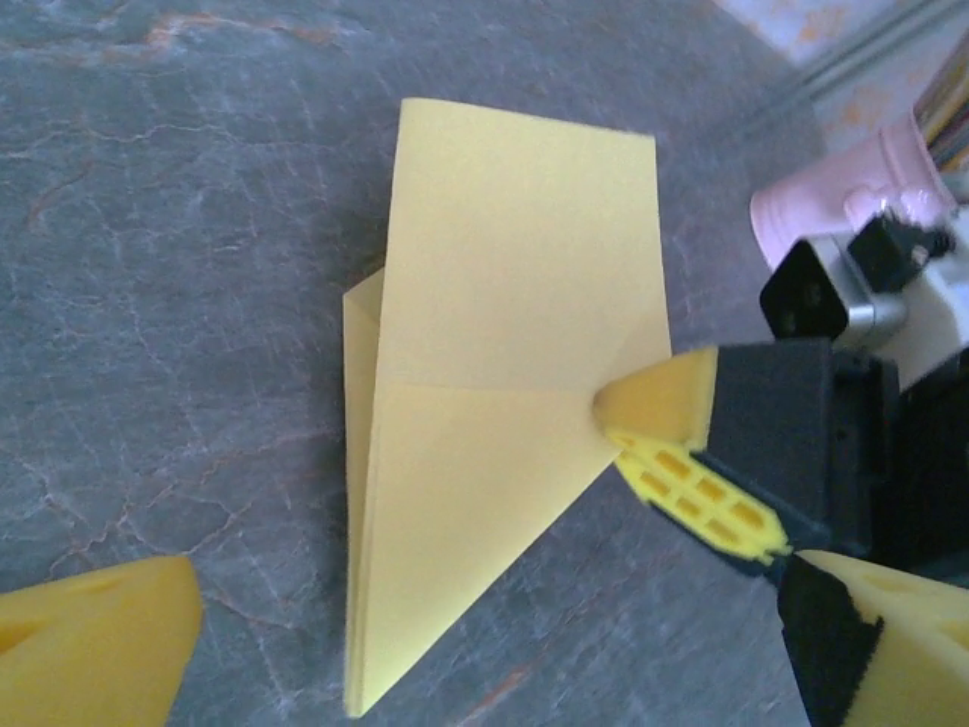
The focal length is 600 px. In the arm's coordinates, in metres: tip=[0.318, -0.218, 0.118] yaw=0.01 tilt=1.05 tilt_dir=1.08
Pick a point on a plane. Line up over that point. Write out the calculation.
Plane: pixel (485, 379)
Where the gripper would land: (254, 602)
Error right in the picture ≈ 0.044 m
Error up in the picture ≈ 0.063 m
Picture right, in the arm's axes = (cos(yaw), sin(yaw)) = (cos(0.01), sin(0.01)) = (1.000, 0.010)
Picture up, in the arm's axes = (-sin(yaw), cos(yaw)) = (-0.010, 1.000)
Move = error right * picture right + error up * picture up = 0.044 * (1.000, 0.010) + 0.063 * (-0.010, 1.000) = (0.043, 0.063) m
New position = tip + move = (0.318, -0.218) + (0.043, 0.063) = (0.361, -0.155) m
Distance to move = sqrt(0.043^2 + 0.063^2) = 0.076 m
Lined up before moving (within 0.02 m)? 0.076 >= 0.02, so no
